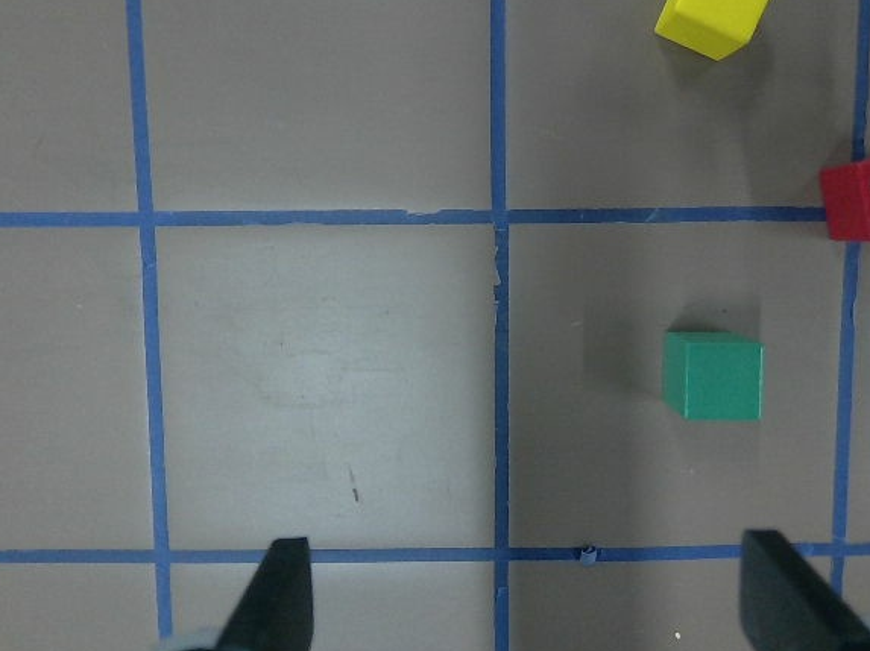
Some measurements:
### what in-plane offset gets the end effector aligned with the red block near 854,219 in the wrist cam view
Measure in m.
In the plane normal to the approach direction, the tool must move to align with the red block near 854,219 by 0.232 m right and 0.074 m up.

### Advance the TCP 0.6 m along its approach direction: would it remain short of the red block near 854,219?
nope

